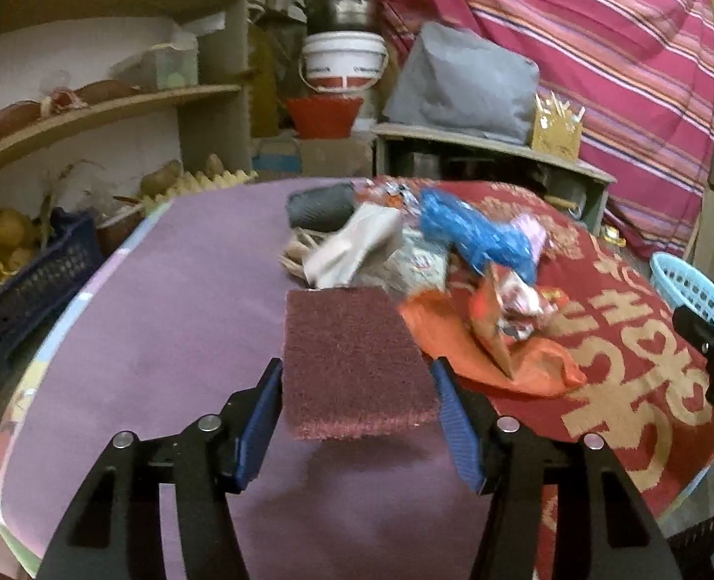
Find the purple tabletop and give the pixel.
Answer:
(156, 330)

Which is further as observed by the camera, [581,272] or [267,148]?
[267,148]

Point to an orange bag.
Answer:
(457,339)

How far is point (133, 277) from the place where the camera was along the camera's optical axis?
278mm

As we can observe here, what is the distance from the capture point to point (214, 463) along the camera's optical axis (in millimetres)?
61

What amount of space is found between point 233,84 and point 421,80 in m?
0.589

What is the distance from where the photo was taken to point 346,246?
0.199 metres

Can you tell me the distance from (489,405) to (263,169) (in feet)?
2.900

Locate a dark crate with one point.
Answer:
(22,289)

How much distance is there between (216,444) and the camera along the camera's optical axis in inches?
2.62

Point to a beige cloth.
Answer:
(352,249)

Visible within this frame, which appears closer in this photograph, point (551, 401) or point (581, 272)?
point (551, 401)

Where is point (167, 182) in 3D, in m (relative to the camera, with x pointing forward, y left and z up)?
(0.681, 0.506, 0.288)

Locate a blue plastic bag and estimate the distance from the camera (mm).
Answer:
[477, 234], 241 mm

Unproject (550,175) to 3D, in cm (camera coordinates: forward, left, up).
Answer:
(86.9, -66.9, 39.7)

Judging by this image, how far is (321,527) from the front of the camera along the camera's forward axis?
112 millimetres

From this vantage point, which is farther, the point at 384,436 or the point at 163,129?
the point at 163,129

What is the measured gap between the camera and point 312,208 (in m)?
0.326

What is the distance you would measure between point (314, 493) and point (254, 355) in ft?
0.346

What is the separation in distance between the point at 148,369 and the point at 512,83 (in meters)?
1.042

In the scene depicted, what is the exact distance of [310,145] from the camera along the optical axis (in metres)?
0.763

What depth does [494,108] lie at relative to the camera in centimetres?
74.9
